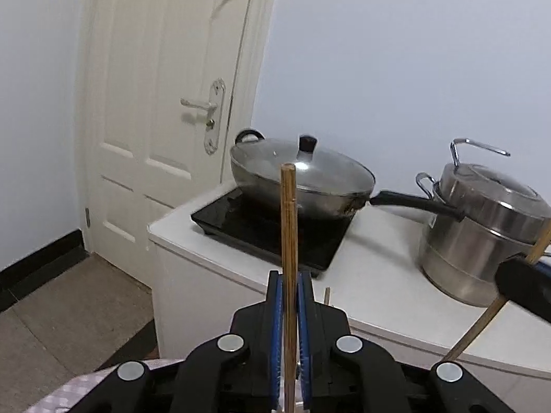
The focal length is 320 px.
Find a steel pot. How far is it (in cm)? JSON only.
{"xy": [344, 193], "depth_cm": 58.3}
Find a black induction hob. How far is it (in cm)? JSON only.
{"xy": [236, 221], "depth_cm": 62.2}
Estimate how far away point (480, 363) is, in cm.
43.3
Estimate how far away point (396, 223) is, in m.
0.857
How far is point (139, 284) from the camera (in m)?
1.477
